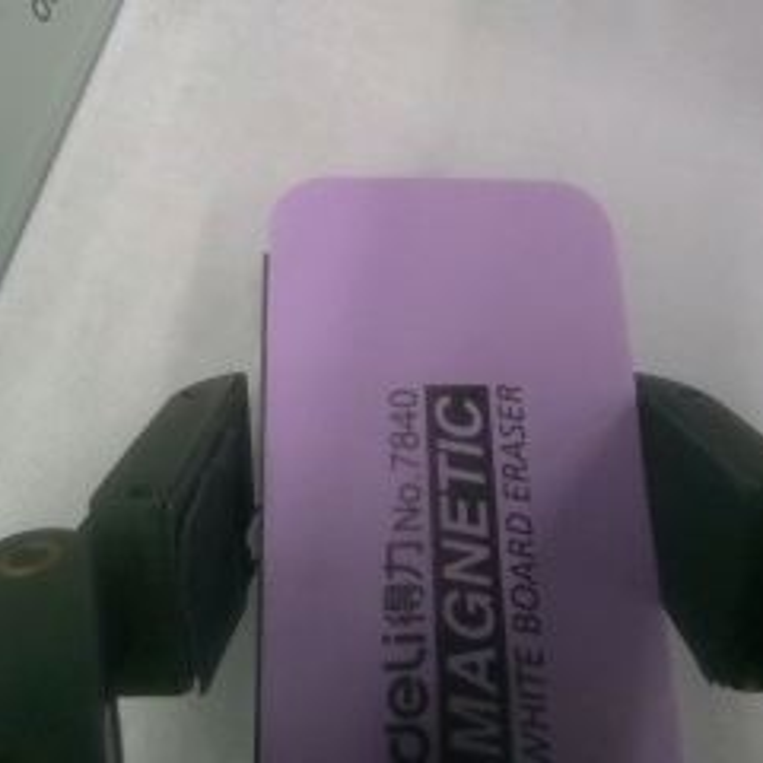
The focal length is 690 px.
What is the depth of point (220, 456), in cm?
8.0
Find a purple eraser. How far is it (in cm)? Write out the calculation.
Location: (465, 618)
Opposite edges: (265, 472), (640, 472)
Apparent size = 640 - 265 = 375 px
Physical size ≈ 4.3 cm
Depth = focal length · physical size / apparent size = 690 · 4.3 / 375 = 7.9 cm
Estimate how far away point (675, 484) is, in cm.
7.6
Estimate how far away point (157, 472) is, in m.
0.072
